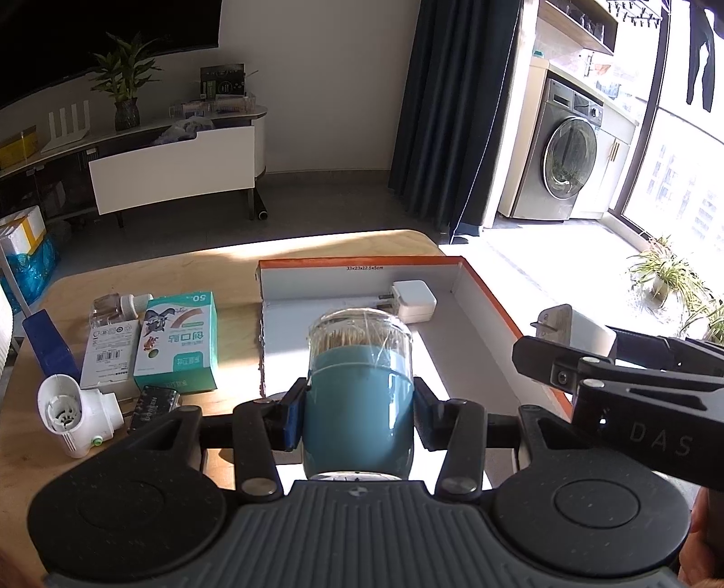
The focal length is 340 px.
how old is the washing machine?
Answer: can't tell its age from a photo.
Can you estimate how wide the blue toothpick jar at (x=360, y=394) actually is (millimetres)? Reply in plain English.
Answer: About 37 mm, judging by the image.
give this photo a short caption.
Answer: a gripper holds a jar above an open box on a table in a sunlit home.
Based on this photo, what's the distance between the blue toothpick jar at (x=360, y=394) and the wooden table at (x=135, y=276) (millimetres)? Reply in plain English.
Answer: roughly 324 mm
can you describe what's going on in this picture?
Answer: a black gripper is holding a blue jar with a clear top over an open white box with an orange rim on a wooden table. small boxes and white plastic items sit to the left of the box. behind the table there's a room with a white desk, a dark curtain and a washing machine in a bright area by a window.
